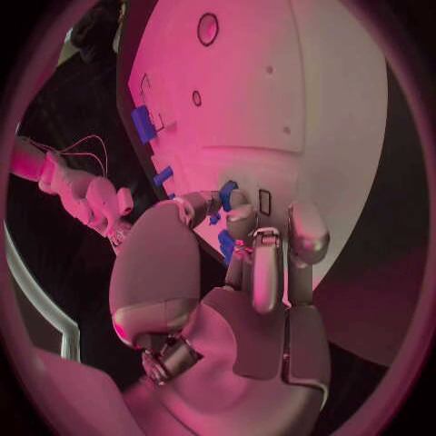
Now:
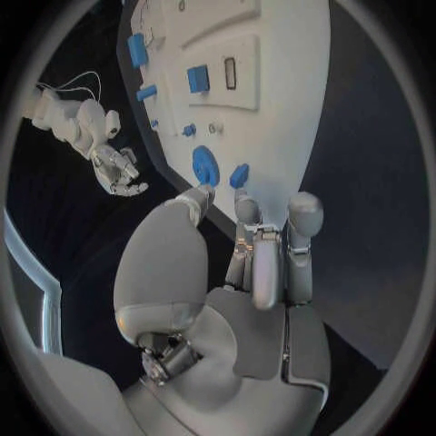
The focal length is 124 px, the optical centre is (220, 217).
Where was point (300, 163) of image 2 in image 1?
[323, 267]
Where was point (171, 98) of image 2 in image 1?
[189, 182]
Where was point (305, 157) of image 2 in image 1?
[328, 265]
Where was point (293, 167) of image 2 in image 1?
[317, 269]
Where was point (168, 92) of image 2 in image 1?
[185, 176]
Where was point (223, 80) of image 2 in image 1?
[257, 201]
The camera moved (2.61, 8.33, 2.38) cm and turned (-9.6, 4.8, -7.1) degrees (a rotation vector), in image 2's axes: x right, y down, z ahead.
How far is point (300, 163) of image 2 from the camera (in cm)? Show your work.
Match in image 1: (323, 267)
Lens distortion: too large to triangulate
Estimated depth ~ 10.3 cm
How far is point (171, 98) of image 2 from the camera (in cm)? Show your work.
Match in image 1: (189, 182)
Lens distortion: too large to triangulate
Estimated depth ~ 18.1 cm
